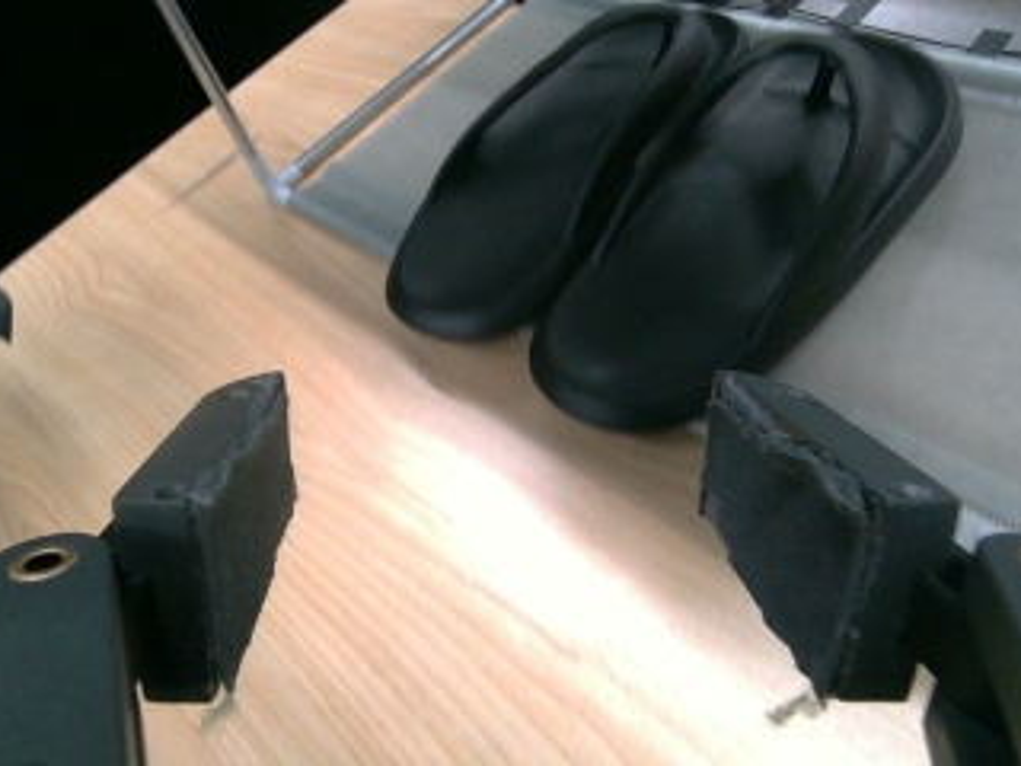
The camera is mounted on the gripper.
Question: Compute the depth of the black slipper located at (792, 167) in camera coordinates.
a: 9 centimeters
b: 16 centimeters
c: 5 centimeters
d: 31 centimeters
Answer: d: 31 centimeters

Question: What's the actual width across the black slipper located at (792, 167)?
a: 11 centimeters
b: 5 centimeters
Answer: a: 11 centimeters

